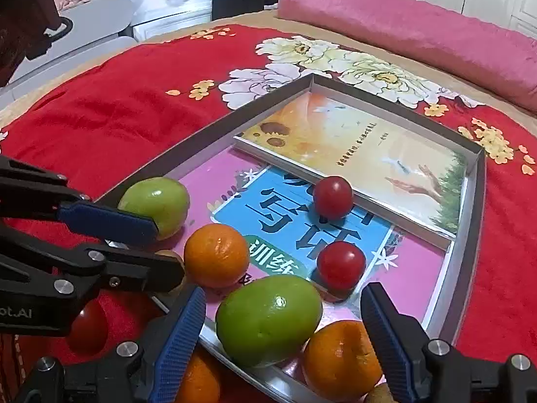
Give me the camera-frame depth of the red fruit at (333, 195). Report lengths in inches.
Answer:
8 inches
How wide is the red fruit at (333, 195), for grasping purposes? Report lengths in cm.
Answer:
3 centimeters
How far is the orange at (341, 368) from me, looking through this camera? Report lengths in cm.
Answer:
12 centimeters
